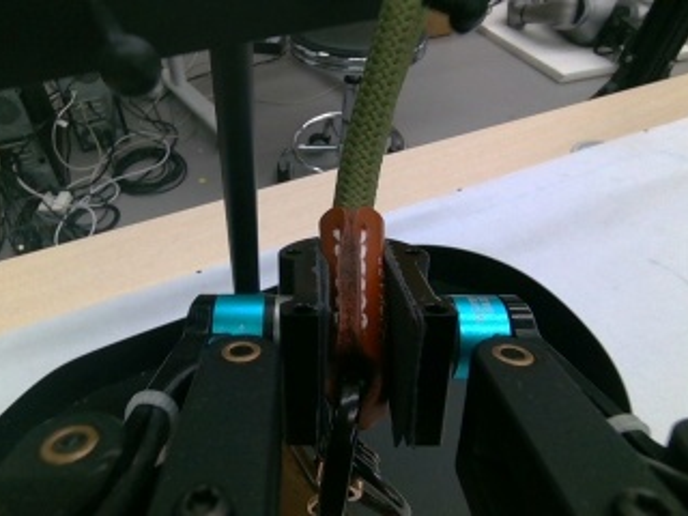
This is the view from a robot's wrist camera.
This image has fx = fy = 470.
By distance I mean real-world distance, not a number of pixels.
Point (x=198, y=269) and point (x=5, y=110) sit about 1.222 m from each other.
The nearer to the camera, of point (x=661, y=293) and point (x=5, y=110), is point (x=661, y=293).
The segment joining point (x=478, y=149) and point (x=349, y=78) has a length of 0.806 m.
Comparing point (x=198, y=269) with point (x=52, y=216), the nearer to the camera is point (x=198, y=269).
The distance from the camera to point (x=478, y=149) is 0.430 m.
Of the two, point (x=349, y=78) and point (x=175, y=183), the farther is point (x=175, y=183).
